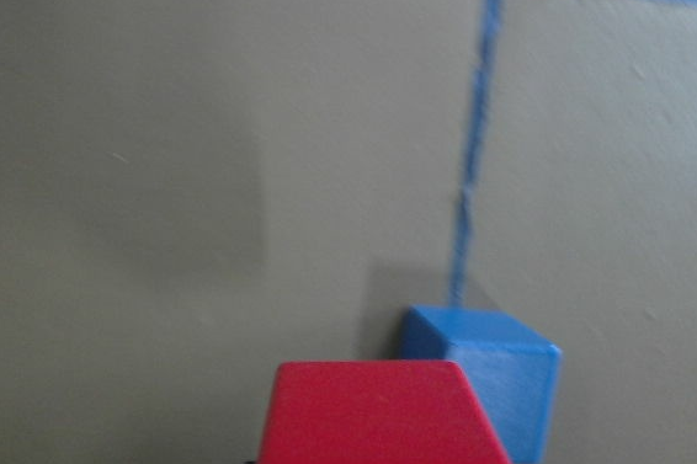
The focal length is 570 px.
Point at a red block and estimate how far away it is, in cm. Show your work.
Position in the image: (435, 440)
Edge pixels: (267, 418), (485, 418)
Size in the image = 485 - 267 = 218 px
Actual size ≈ 5.4 cm
Distance from the camera = focal length × actual size / size in the image = 570 × 5.4 / 218 = 14.1 cm
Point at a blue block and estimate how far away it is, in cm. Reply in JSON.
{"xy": [509, 362], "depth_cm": 22.5}
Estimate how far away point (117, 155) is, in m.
0.24
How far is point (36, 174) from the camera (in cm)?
23.4
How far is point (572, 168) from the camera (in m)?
0.28
